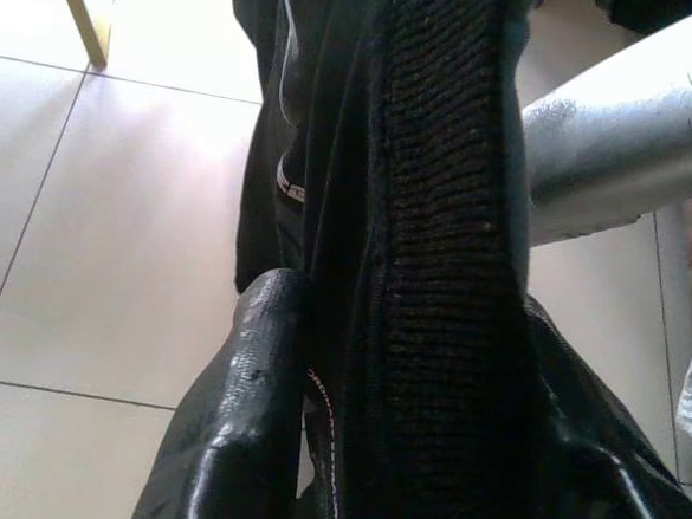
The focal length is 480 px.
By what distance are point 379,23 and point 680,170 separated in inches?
9.39

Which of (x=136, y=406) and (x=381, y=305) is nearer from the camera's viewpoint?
(x=381, y=305)

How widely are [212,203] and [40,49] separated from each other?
458 mm

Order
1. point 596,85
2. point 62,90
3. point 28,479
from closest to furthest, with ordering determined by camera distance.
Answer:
point 596,85 → point 28,479 → point 62,90

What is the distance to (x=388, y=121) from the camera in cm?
6.3

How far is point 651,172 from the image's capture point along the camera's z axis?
9.75 inches

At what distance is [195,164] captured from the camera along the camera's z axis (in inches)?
34.74

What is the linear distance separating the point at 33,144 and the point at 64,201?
0.13m

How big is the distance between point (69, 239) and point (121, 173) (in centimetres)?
14.5

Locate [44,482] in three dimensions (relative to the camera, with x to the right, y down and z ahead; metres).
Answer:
(-0.437, 0.324, 0.703)

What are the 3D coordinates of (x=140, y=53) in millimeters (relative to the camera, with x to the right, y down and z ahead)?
(-399, -399, 932)

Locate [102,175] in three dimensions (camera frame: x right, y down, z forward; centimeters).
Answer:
(-43.1, -14.8, 85.3)

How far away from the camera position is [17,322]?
0.77 metres

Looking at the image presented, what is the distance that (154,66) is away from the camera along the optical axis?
0.93 m

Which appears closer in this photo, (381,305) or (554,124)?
(381,305)

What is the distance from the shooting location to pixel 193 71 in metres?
0.94

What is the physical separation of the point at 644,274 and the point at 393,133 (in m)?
1.05

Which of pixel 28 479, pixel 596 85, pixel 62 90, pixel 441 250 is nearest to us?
pixel 441 250

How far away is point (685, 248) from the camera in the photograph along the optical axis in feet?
3.17

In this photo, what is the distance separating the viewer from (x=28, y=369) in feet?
2.45

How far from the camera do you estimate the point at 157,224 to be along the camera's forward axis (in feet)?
2.76

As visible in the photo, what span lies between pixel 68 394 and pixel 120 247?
0.24m

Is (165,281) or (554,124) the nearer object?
(554,124)
